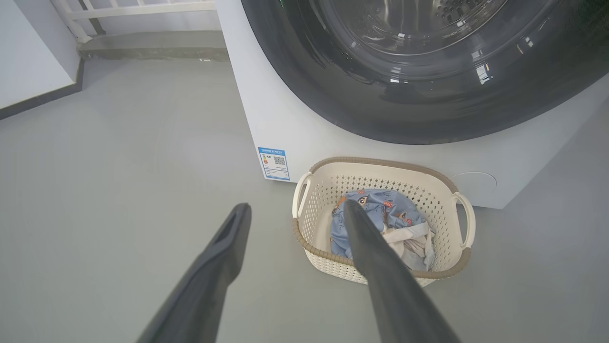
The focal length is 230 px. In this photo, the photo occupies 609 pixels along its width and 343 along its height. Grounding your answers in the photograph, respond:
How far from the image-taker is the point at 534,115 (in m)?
0.29

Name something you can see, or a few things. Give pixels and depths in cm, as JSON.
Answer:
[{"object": "blue label", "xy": [274, 163], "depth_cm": 55.6}, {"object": "glossy black washing machine door", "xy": [428, 105], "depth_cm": 34.0}, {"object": "basket", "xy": [380, 163], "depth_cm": 47.3}]

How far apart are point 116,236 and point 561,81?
84.6cm

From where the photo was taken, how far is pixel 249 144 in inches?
28.98

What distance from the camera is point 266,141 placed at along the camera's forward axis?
506 millimetres

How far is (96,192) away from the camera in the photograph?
2.131ft

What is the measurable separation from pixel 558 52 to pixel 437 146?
0.20m

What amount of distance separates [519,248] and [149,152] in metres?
0.99

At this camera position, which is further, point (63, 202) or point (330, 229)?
point (63, 202)

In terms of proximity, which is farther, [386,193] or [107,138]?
[107,138]

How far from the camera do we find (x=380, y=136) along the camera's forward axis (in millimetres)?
387

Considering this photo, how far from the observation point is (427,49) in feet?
1.15

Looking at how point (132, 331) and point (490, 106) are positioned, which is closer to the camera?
point (490, 106)

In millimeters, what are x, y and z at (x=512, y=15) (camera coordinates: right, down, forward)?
(263, -192, 280)

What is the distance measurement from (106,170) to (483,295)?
99.5 centimetres

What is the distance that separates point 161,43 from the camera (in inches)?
46.82

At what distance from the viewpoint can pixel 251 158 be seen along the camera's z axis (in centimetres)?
69.0

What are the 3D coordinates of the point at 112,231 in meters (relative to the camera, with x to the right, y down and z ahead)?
(-0.463, 0.154, 0.560)
